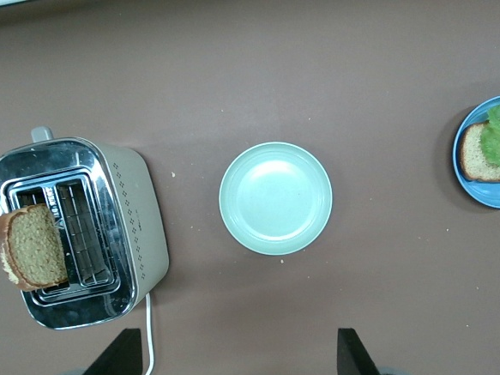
Which direction of camera yaw, left or right, would bring the toaster closer to the middle of the image?
left
To approach the toaster from its side facing toward the gripper, should you come in from the right or left, in the camera's view?
right
